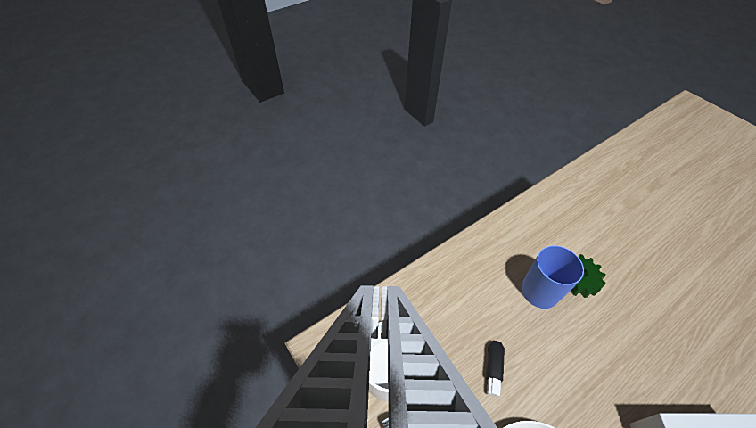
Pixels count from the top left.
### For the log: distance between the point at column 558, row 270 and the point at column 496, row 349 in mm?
124 millimeters

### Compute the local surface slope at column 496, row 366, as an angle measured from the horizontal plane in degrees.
1 degree

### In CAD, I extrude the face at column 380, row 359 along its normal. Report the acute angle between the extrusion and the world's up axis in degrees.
0 degrees

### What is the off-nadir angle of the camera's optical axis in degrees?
37 degrees

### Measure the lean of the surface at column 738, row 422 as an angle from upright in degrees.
90 degrees

